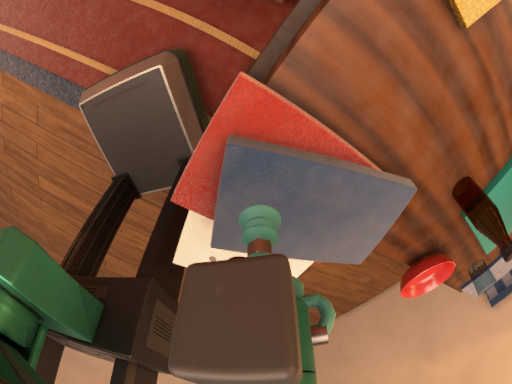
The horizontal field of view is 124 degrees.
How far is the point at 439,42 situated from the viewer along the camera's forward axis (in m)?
0.178

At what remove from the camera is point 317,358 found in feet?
7.784

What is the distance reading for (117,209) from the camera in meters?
0.817

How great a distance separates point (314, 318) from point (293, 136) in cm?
279.5

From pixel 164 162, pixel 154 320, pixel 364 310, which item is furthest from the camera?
pixel 364 310

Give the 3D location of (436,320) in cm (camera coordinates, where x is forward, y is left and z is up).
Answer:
(144.1, -160.0, -113.9)

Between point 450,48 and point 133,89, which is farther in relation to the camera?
point 133,89

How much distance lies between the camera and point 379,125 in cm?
25.2

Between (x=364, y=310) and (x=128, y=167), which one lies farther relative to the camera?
(x=364, y=310)

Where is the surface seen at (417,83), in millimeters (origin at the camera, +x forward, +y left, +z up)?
(215, -192, 129)

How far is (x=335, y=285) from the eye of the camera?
6.428ft

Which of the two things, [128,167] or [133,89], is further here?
[128,167]

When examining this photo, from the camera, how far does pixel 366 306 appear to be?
221.8cm

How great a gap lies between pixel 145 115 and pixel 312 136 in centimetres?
72.3

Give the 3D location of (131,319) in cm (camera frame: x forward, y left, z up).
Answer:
(34.0, 22.3, -22.9)

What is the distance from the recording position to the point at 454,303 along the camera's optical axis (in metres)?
1.368

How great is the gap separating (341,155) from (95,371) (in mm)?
4002

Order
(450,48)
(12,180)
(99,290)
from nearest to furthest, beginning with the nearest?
(450,48)
(99,290)
(12,180)

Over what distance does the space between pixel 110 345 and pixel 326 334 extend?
1.384 feet

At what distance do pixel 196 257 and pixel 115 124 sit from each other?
2.217 ft

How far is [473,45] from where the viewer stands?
0.550ft

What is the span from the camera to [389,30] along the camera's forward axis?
0.181 meters

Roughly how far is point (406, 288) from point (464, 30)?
54.6cm
